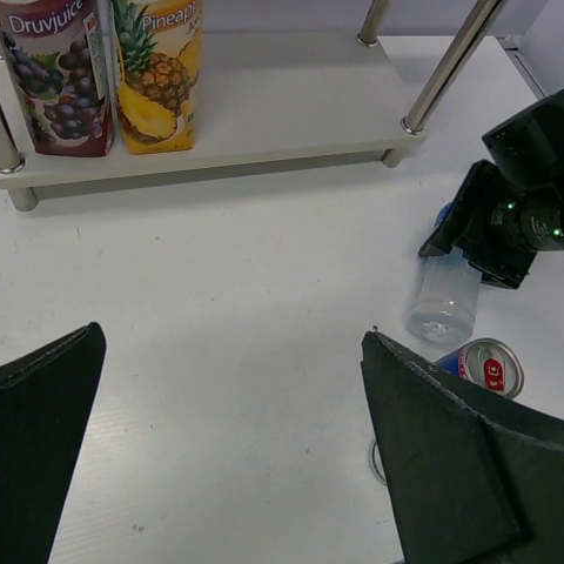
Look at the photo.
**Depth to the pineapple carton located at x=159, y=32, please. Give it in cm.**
34.8 centimetres

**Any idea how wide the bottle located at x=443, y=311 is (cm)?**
5.6 centimetres

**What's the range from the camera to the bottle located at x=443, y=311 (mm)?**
464 millimetres

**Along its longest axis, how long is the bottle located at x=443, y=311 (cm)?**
10.2 centimetres

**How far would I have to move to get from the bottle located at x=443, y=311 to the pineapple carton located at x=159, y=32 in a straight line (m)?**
0.364 metres

